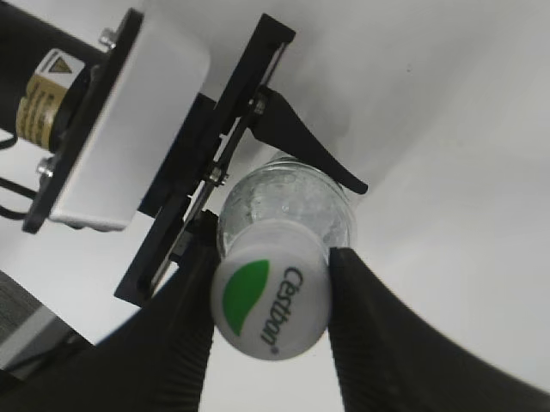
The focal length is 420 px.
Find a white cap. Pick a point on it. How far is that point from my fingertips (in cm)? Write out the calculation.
Where the fingertips would meet: pixel (273, 279), depth ≈ 12.1 cm
White cap: pixel (270, 302), depth ≈ 10.1 cm
Forward = object depth − fingertip depth = 10.1 − 12.1 = -2.0 cm
Right of the fingertips ≈ -0.1 cm
Down from the fingertips ≈ 0.2 cm
Distance = √(forward² + right² + down²) = √((-2.0)² + (-0.1)² + 0.2²) = 2.0 cm
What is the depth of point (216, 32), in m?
0.300
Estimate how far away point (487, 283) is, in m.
0.280
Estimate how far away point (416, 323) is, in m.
0.081
